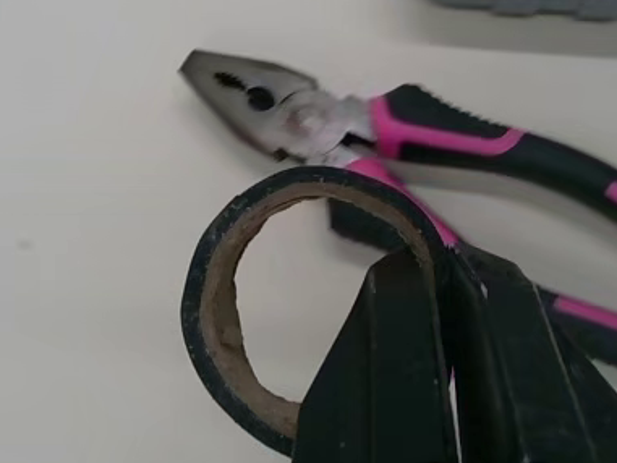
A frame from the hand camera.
[request] Pixel (x=580, y=186) vs pixel (x=209, y=298): is the first one nearer the camera? (yes/no)
[reply] no
[request] Seen from the camera, which is farther off, the black tape roll at (x=297, y=188) or pixel (x=606, y=301)?
[reply] pixel (x=606, y=301)
[request] In this picture, how far from the camera is pixel (x=467, y=271)?
[reply] 3.2 inches
